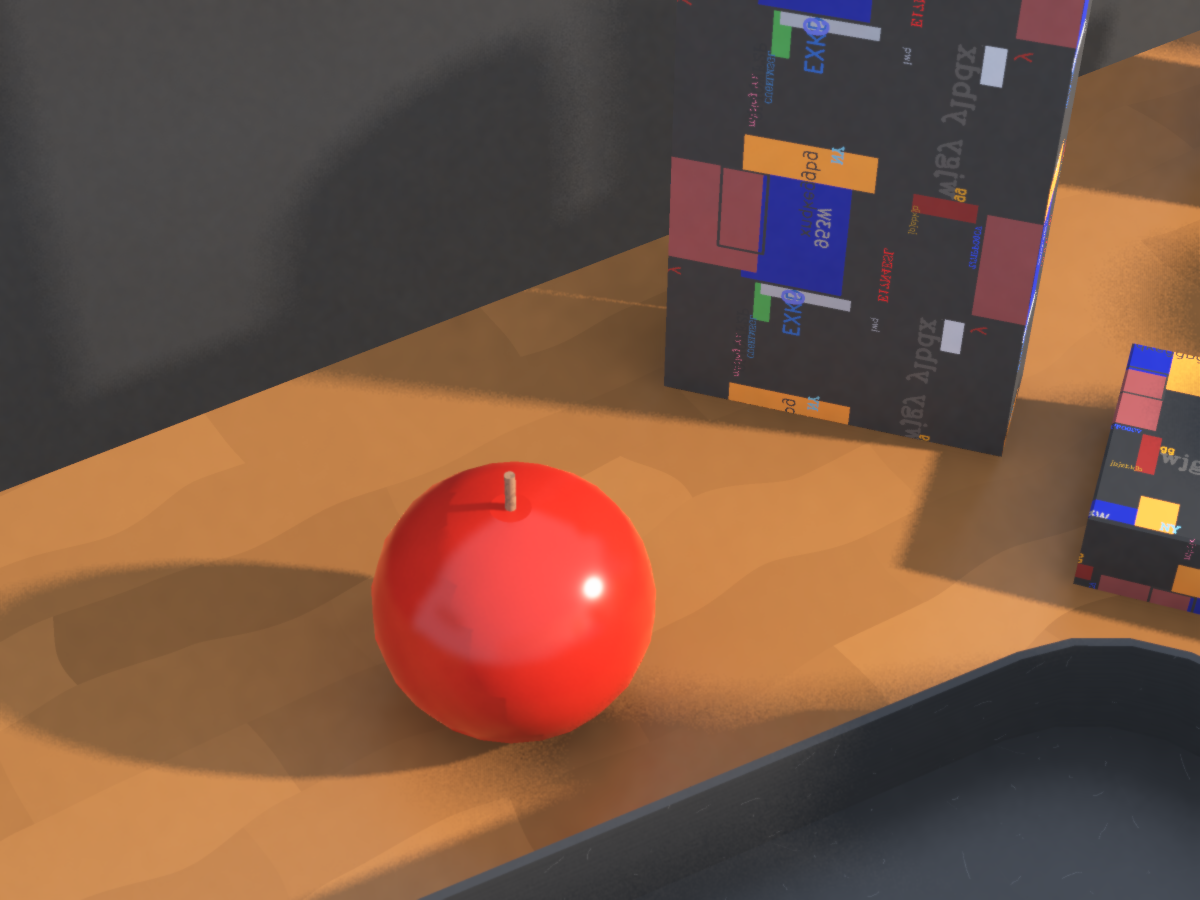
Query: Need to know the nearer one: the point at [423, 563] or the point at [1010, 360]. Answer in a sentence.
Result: The point at [423, 563] is closer.
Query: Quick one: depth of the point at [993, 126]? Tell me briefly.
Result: Depth: 20.4 inches.
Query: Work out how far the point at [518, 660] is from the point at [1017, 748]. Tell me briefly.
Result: Around 5.0 inches.
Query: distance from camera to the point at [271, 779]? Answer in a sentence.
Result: Its depth is about 19.9 inches.
